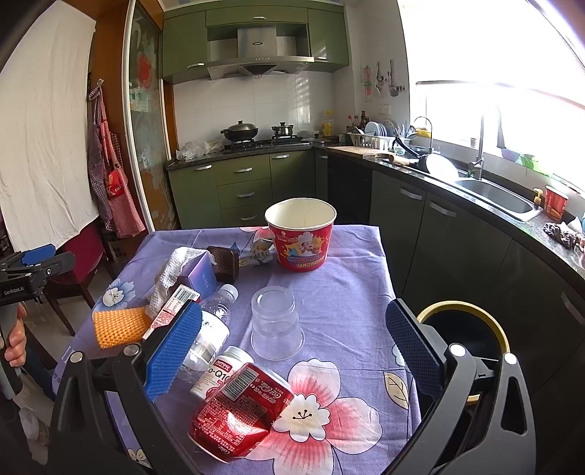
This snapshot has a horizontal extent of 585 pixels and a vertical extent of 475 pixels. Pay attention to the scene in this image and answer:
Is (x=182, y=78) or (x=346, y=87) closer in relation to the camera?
(x=182, y=78)

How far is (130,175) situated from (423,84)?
203.9cm

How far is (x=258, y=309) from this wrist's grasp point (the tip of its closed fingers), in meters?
0.14

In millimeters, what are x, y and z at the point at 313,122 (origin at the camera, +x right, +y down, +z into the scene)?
(249, -1286, 2183)

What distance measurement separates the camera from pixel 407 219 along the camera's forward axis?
0.90 metres

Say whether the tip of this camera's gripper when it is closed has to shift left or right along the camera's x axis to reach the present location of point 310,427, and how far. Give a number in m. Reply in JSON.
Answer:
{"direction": "right", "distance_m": 0.022}

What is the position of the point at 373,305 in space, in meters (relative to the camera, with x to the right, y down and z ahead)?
(0.138, 0.105, 0.343)

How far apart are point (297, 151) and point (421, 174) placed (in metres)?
1.21

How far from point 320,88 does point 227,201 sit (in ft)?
5.20

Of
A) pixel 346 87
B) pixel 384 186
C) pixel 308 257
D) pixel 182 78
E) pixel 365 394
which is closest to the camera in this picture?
pixel 365 394

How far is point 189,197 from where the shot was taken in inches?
69.46

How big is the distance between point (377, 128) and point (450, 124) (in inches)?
23.04

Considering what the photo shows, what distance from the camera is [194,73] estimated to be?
1482mm

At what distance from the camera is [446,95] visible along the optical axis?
970mm

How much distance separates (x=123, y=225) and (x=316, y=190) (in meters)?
1.59

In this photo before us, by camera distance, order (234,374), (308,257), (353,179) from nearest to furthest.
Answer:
(234,374), (308,257), (353,179)

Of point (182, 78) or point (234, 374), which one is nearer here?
point (234, 374)

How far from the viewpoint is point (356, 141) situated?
5.096 ft

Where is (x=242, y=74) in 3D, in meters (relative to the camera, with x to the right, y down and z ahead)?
(-0.470, -1.666, 1.763)

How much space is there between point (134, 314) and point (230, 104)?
223.1 cm

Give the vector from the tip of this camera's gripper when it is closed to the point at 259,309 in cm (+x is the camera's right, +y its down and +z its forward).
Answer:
(-3.8, 4.5, 12.9)

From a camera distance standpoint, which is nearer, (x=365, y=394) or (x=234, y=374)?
(x=234, y=374)

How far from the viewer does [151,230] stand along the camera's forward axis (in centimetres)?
123.2

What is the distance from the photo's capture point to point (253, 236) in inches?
21.68

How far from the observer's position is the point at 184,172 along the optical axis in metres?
1.65

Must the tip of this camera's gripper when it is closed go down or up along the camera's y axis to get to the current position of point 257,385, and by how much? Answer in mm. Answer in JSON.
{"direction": "down", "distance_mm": 99}

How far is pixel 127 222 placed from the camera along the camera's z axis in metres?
1.13
